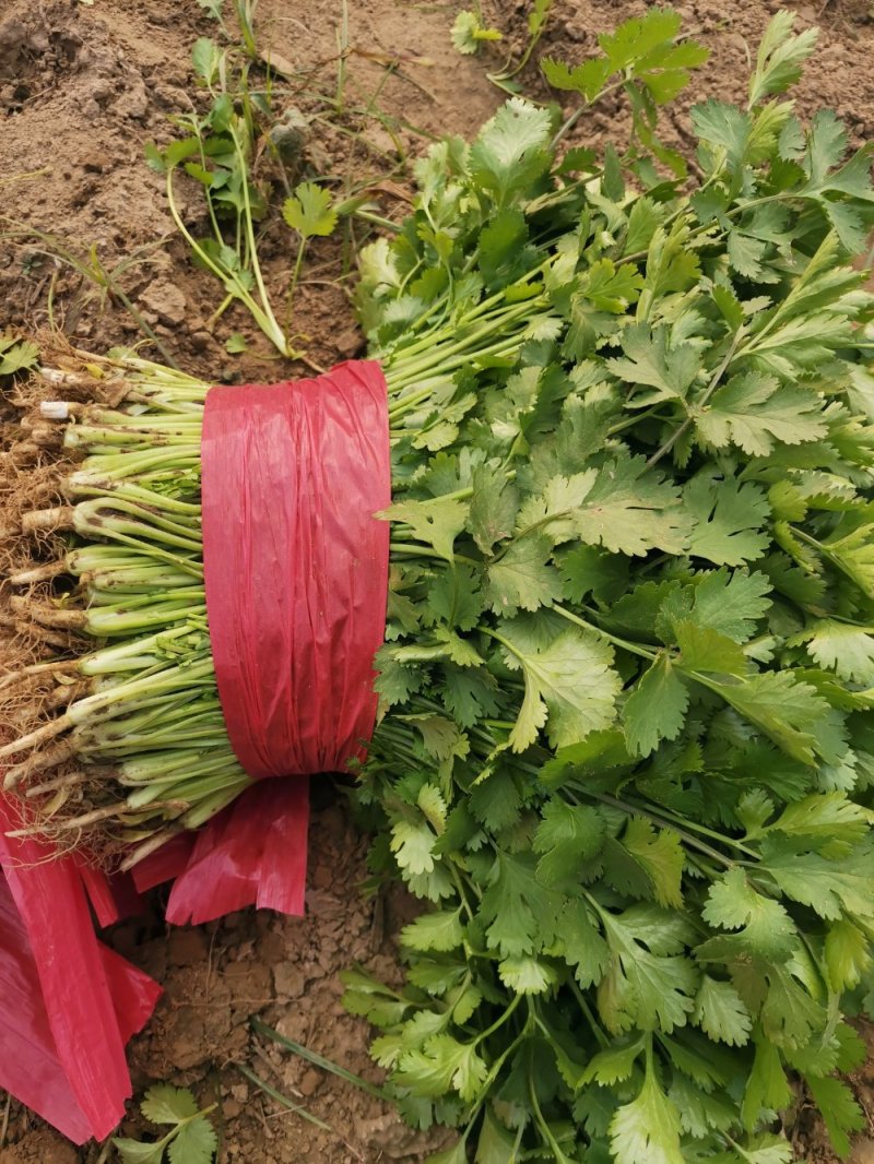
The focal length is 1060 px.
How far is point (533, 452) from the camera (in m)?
0.340
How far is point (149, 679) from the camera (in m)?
0.352
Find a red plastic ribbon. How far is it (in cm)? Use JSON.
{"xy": [288, 617], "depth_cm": 35.1}
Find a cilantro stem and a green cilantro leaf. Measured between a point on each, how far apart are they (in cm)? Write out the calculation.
Cilantro stem: at (666, 826), depth ≈ 33.0 cm
Green cilantro leaf: at (762, 415), depth ≈ 32.2 cm
Gap across the image ≈ 13.0 cm
Depth gap = 33.0 − 32.2 = 0.8 cm
Straight-line distance = √(gap across the image² + depth gap²) = √(13.0² + 0.8²) = 13.0 cm
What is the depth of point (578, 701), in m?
0.316
